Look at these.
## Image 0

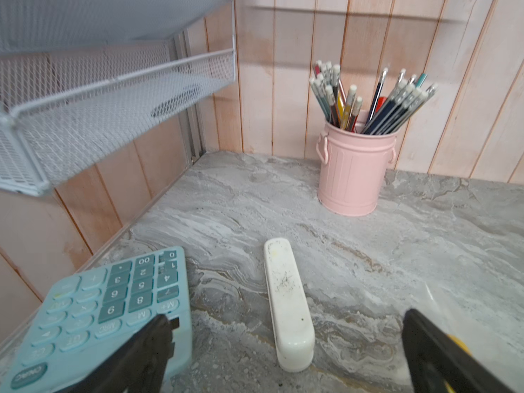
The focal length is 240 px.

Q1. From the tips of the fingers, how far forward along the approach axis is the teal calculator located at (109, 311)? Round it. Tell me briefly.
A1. 0.07 meters.

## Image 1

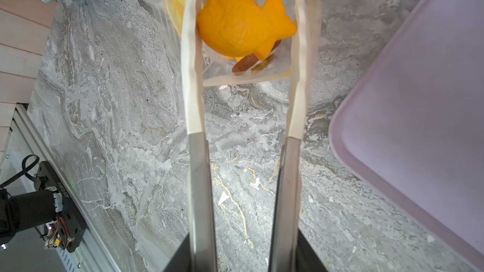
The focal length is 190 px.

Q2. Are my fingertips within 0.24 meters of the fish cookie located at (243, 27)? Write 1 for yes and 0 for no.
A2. 1

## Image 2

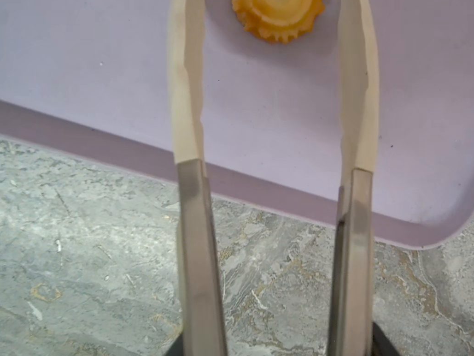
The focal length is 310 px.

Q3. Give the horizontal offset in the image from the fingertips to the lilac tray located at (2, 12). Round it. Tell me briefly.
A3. Approximately 0.12 meters left.

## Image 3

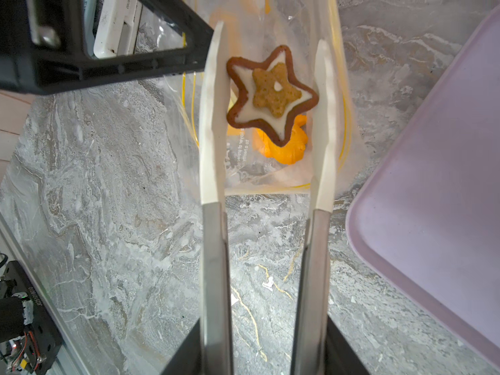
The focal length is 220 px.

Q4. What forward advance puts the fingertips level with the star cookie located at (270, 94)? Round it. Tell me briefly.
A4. The star cookie located at (270, 94): 0.06 meters.

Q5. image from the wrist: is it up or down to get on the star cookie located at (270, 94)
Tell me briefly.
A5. Up, as the camera sees it.

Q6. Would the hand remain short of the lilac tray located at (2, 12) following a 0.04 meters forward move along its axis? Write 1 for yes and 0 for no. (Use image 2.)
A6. 1

